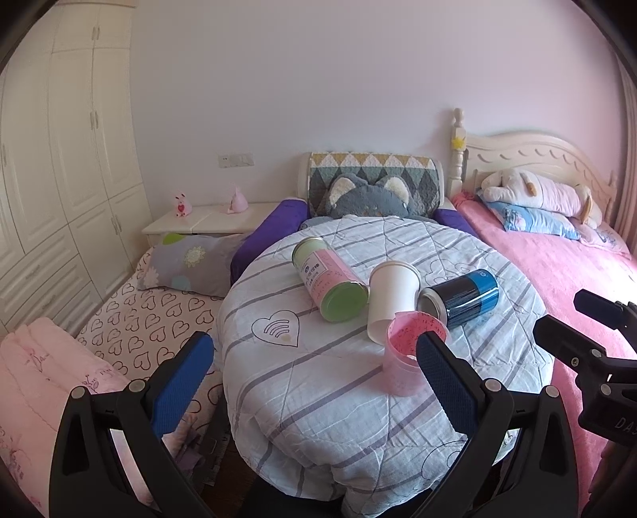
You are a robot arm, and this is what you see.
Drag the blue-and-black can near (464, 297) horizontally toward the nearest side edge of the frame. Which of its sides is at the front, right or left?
right
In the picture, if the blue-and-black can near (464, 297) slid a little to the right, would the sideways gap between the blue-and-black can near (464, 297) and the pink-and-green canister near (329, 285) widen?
yes
